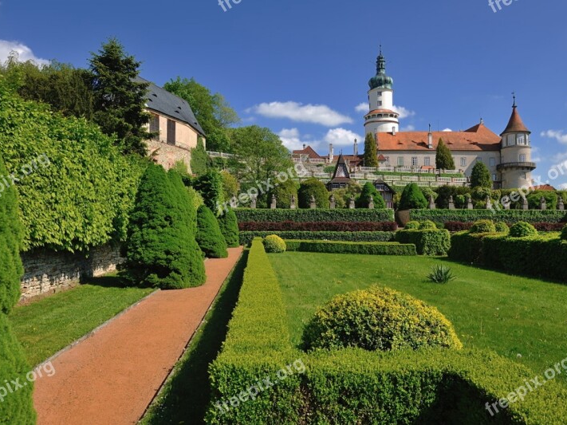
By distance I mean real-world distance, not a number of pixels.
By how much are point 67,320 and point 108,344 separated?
6.05ft

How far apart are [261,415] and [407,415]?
122cm

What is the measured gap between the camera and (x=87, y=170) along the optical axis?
11.5m

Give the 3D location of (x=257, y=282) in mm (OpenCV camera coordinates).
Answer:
(-528, 1408, 7697)

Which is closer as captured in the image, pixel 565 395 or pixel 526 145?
pixel 565 395

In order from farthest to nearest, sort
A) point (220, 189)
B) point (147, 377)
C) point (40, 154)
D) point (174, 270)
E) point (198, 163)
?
point (198, 163)
point (220, 189)
point (174, 270)
point (40, 154)
point (147, 377)

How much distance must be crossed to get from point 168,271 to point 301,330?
6.11 meters

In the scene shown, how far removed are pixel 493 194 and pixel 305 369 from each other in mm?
55985

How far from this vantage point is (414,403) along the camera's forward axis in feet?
10.6

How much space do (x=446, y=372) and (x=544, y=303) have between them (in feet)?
23.3

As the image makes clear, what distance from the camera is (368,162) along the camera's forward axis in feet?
224

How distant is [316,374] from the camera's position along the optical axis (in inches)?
127

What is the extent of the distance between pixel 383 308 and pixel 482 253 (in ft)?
49.7

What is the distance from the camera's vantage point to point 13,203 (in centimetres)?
580

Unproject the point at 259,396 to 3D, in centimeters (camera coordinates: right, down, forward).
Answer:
(-20, 154, 320)

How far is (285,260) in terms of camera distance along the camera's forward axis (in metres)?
18.0

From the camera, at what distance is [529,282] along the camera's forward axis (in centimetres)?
1173

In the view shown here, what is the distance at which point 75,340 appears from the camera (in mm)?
6209

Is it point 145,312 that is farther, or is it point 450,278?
point 450,278

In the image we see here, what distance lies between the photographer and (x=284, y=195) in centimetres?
4000

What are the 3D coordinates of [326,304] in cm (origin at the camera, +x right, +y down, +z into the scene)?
(52, 113, 467)

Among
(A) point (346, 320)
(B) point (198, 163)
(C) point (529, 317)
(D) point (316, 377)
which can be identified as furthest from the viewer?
(B) point (198, 163)

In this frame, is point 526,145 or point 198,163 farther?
point 526,145
